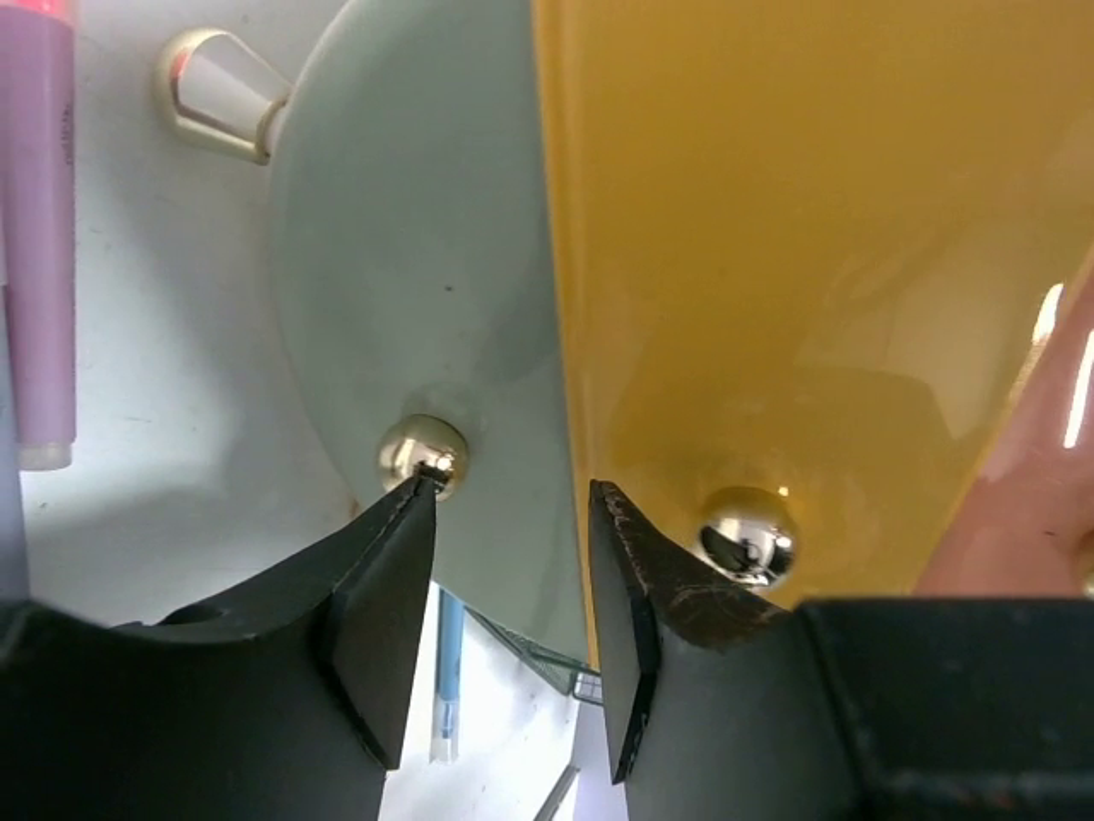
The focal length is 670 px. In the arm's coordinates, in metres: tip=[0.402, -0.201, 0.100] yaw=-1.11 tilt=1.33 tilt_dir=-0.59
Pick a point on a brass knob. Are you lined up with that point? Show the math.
Brass knob: pixel (423, 454)
Where the gripper would land if lowered straight down: (509, 492)
Gap right in the image ≈ 0.007 m (measured parallel to the ground, though from here the point appears left of the landing spot)
Gap up in the image ≈ 0.003 m
Image right, in the arm's axes = (cos(yaw), sin(yaw)) = (cos(-1.11), sin(-1.11)) = (0.445, -0.896)
Image up, in the arm's axes = (-sin(yaw), cos(yaw)) = (0.896, 0.445)
Move = gap right × image right + gap up × image up = 0.007 × (0.445, -0.896) + 0.003 × (0.896, 0.445) = (0.006, -0.005) m
Target = tip + move = (0.402, -0.201) + (0.006, -0.005) = (0.408, -0.206) m
Distance to move = √(0.006² + (-0.005)²) = 0.008 m
Lined up (within 0.02 m)? 0.008 < 0.02, so yes
